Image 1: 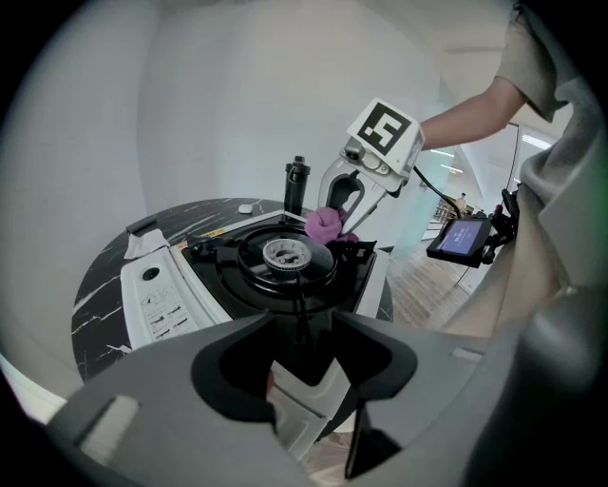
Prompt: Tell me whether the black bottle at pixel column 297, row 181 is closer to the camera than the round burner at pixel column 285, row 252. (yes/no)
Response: No.

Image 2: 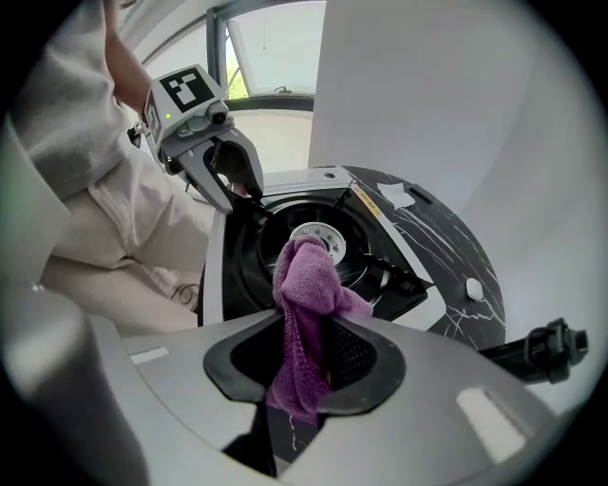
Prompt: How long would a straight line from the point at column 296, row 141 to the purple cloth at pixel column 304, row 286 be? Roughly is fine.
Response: 1192 mm.

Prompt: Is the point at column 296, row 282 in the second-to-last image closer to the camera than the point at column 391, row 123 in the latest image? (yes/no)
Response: Yes.

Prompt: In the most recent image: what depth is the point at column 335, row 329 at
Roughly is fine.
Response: 83 mm.

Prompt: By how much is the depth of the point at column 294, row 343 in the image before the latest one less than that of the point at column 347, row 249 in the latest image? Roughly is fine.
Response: 60 mm.

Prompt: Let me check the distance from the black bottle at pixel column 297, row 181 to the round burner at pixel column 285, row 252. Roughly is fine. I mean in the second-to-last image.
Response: 344 mm.

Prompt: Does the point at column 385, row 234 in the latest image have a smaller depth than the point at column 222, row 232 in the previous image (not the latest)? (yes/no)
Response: Yes.

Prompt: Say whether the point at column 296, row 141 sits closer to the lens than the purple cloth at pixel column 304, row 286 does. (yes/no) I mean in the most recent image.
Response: No.

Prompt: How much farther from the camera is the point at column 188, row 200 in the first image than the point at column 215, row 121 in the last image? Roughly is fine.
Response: 620 mm.

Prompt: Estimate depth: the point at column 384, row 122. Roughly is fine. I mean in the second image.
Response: 510 mm.

